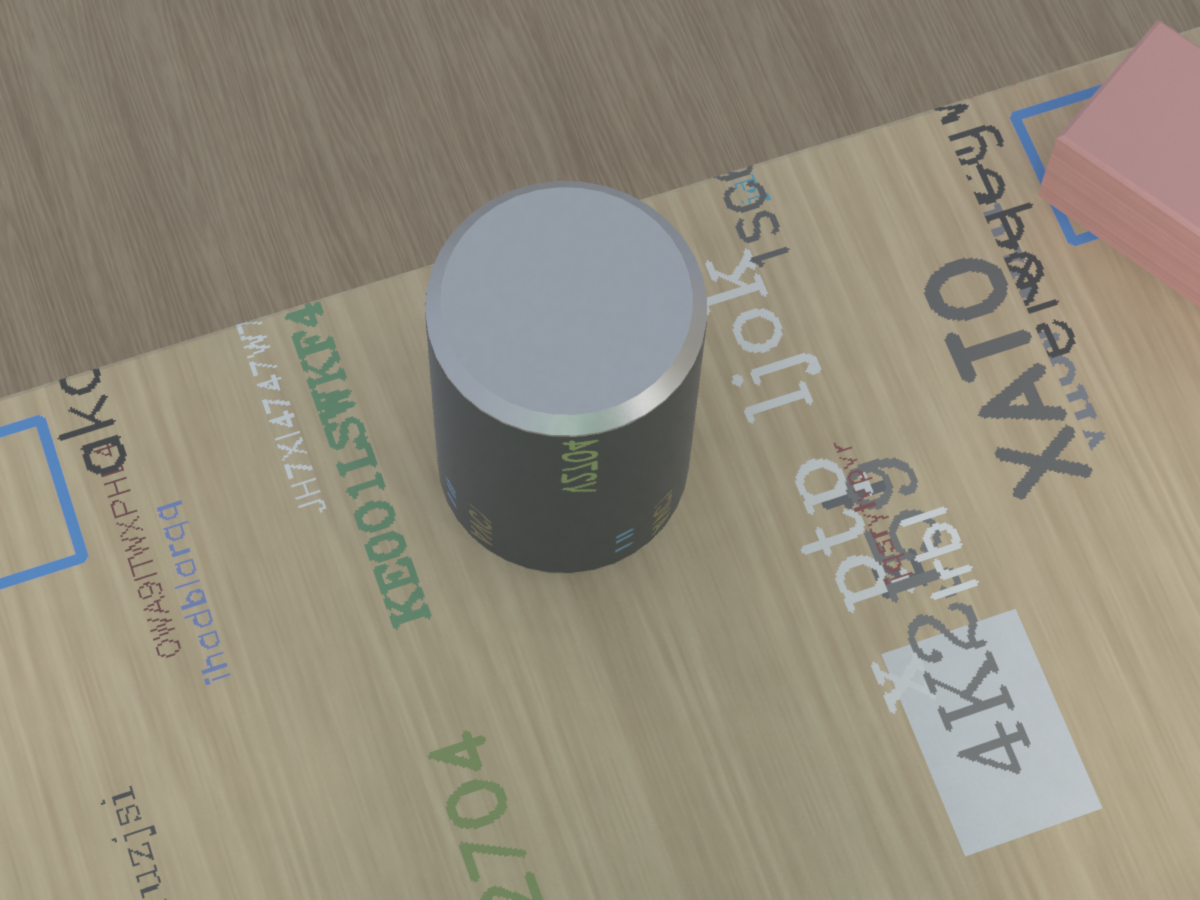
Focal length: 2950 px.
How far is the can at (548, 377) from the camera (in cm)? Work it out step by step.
Physical size ≈ 7.1 cm
Endpoints: (430, 377), (699, 377)
Size in pixels = 699 − 430 = 269 px
Depth = focal length × physical size / size in pixels = 2950 × 7.1 / 269 = 77.9 cm
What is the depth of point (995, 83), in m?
1.87
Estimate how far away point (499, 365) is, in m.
0.76
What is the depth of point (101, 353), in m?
1.78
